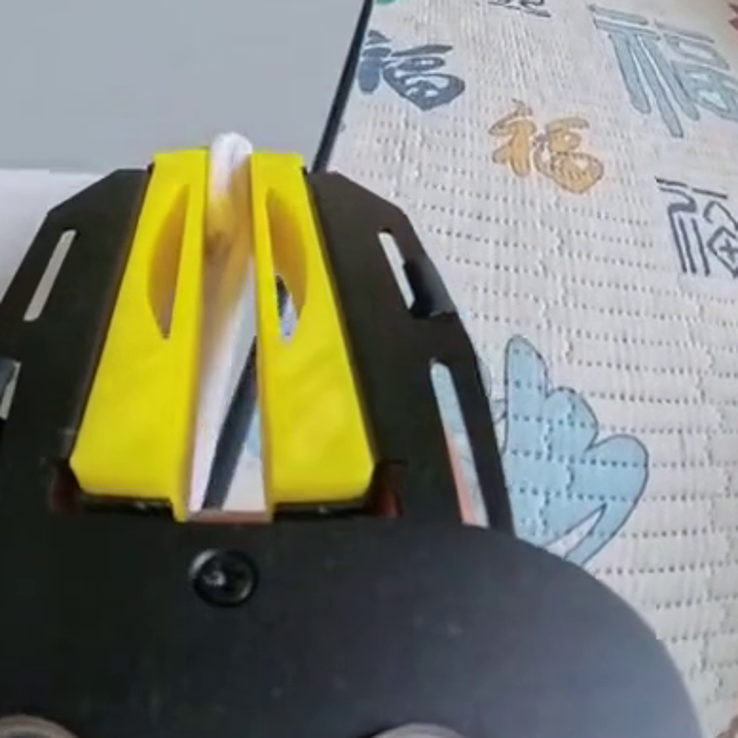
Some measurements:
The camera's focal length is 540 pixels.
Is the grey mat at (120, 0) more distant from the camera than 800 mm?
No.
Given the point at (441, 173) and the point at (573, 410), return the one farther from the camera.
The point at (441, 173).
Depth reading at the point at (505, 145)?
Approximately 382 mm.
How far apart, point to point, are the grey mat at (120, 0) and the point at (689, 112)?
Approximately 567 mm.
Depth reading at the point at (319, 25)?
Approximately 413 mm.
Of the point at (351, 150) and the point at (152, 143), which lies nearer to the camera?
The point at (152, 143).
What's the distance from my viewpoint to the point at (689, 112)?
Approximately 434 mm.
